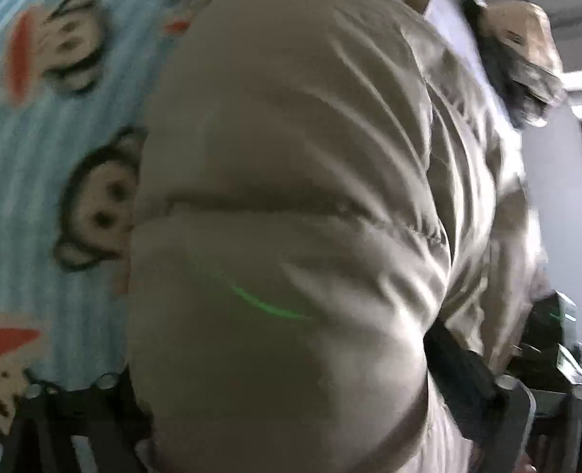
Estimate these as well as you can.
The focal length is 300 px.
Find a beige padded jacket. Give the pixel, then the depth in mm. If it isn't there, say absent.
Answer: (296, 179), 69 mm
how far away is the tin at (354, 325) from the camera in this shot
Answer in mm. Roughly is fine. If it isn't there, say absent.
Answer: absent
